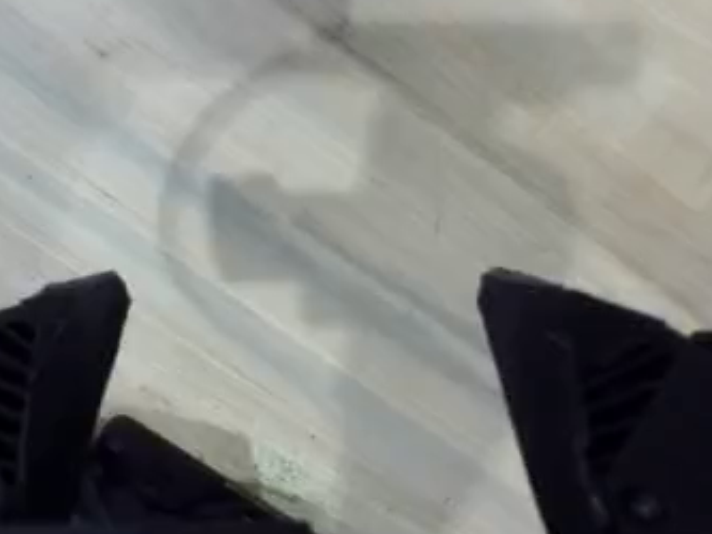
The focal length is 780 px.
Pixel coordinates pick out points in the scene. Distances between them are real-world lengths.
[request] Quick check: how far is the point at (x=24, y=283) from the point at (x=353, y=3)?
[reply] 23.8 cm.
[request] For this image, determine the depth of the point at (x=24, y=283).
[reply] 43.0 cm.
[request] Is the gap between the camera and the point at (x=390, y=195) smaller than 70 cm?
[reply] Yes.
